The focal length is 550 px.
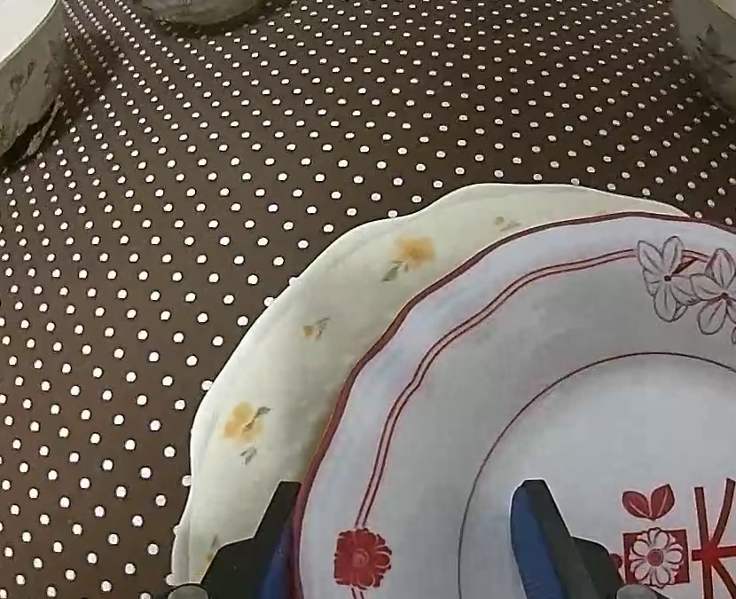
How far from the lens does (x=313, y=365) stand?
135 millimetres

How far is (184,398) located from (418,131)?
0.147 m

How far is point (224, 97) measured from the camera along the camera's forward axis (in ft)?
0.847

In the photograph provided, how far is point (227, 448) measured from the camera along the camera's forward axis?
0.423 feet

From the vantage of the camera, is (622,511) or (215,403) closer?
(622,511)

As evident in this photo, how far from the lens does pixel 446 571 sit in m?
0.105

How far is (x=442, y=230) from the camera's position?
6.10 inches

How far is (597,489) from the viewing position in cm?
11.9

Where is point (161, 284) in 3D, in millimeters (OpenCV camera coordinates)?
(-82, -7, 206)

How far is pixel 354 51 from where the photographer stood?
26.7 cm

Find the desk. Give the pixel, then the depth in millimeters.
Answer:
[67,282], 212 millimeters

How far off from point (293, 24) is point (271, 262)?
168 mm

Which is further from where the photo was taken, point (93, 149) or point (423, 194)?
point (93, 149)

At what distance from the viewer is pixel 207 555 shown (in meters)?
0.115

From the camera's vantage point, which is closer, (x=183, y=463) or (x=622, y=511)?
(x=622, y=511)

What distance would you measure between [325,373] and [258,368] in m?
0.019

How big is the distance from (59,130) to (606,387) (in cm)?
30.0

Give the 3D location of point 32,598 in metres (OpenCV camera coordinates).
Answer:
(-0.126, 0.104, 0.149)
